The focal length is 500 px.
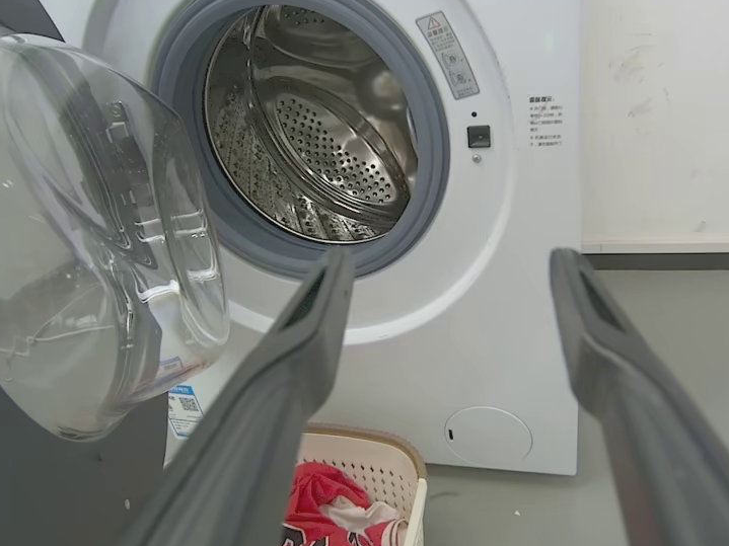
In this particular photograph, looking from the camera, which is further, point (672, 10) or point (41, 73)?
point (672, 10)

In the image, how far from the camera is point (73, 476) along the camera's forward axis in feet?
1.010

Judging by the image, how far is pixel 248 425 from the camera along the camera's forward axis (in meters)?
0.077

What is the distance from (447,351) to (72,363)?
0.385 metres

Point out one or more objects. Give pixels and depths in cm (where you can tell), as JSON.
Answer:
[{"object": "clear glass bowl", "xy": [50, 221]}, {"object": "white laundry basket", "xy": [364, 457], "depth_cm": 63.2}]

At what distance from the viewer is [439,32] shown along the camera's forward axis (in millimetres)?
439

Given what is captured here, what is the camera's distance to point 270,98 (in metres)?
0.944

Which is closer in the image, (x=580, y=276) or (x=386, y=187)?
(x=580, y=276)

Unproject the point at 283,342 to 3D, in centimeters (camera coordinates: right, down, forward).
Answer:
(-1.4, 1.2, 9.0)

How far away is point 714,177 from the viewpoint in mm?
915

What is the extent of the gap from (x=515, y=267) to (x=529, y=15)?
245mm

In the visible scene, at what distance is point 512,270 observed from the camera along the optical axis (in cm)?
51.3

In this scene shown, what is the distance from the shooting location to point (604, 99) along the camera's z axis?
0.912 m

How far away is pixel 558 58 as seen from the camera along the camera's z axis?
0.398 metres

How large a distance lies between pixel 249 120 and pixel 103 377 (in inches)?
27.23

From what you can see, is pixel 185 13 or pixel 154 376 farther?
pixel 185 13

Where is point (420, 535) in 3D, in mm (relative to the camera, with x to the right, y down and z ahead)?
(55, 256, 502)

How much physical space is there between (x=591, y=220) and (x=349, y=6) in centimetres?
78.5
